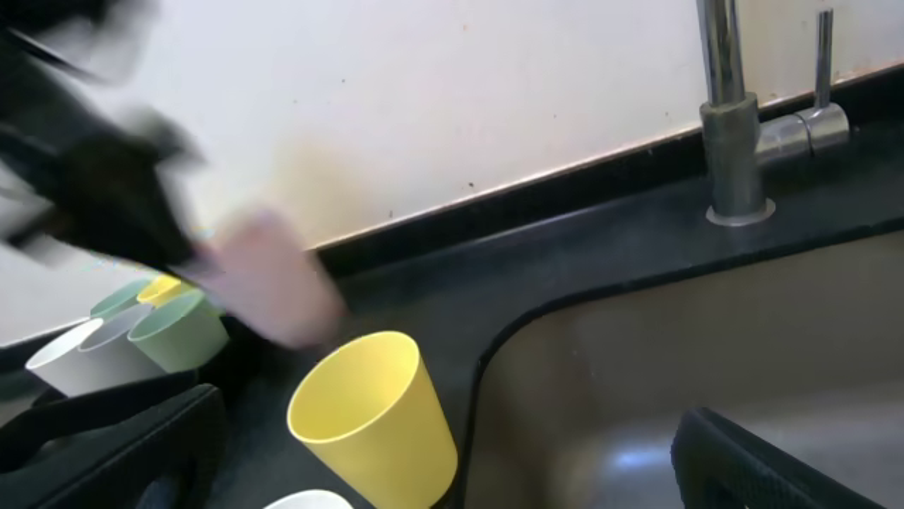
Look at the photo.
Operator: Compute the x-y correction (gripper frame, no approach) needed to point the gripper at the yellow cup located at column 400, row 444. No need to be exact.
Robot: You'd move 3cm left and 11cm down.
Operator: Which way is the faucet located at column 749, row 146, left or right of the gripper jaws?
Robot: Right.
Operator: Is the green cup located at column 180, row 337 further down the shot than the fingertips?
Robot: Nope.
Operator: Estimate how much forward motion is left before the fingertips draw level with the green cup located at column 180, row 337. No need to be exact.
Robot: 26cm along the approach axis.
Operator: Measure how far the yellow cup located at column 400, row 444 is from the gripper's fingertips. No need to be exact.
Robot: The yellow cup located at column 400, row 444 is 14cm away.
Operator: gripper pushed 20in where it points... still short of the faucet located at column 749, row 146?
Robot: nope
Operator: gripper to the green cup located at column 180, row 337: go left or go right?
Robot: Left, no doubt.
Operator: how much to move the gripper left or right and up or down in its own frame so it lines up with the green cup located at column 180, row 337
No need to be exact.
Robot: Move 25cm left and 19cm down.
